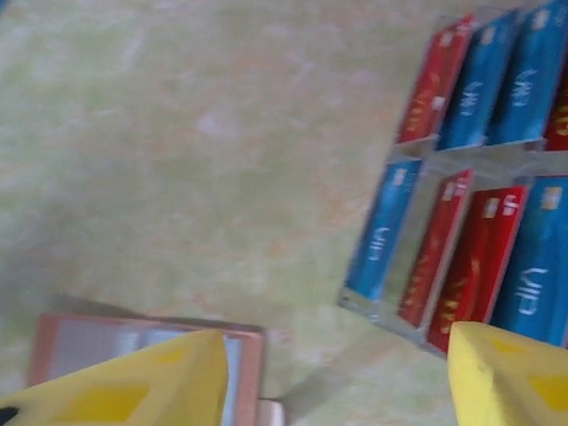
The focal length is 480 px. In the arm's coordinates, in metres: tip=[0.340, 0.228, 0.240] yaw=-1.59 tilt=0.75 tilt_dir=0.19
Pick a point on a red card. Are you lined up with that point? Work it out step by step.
Red card: at (454, 187)
Going straight down, the gripper lands at: (399, 320)
Error right in the image ≈ 0.035 m
Error up in the image ≈ 0.069 m
Image right, in the arm's axes = (cos(yaw), sin(yaw)) = (cos(-1.59), sin(-1.59)) = (-0.019, -1.000)
Image up, in the arm's axes = (-sin(yaw), cos(yaw)) = (1.000, -0.019)
Move = error right · image right + error up · image up = 0.035 · (-0.019, -1.000) + 0.069 · (1.000, -0.019) = (0.068, -0.036) m
Goal = tip + move = (0.340, 0.228) + (0.068, -0.036) = (0.408, 0.192) m
Length of the move = √(0.068² + (-0.036)²) = 0.077 m
Lined up (within 0.02 m)? 0.077 ≥ 0.02, so no
